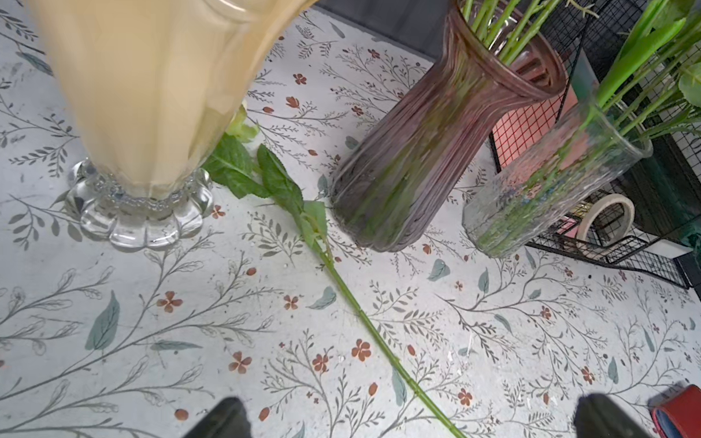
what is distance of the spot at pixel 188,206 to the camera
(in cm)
31.0

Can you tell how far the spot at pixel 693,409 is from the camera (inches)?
16.5

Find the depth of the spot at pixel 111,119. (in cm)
20.6

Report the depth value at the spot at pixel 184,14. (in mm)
141

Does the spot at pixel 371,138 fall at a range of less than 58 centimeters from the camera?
yes

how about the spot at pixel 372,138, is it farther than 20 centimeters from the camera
yes

